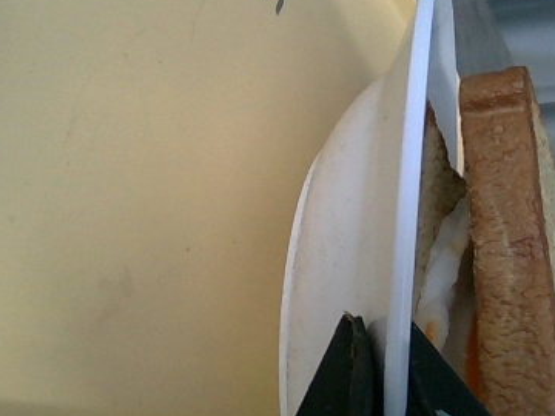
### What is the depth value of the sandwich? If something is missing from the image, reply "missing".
11.7 cm.

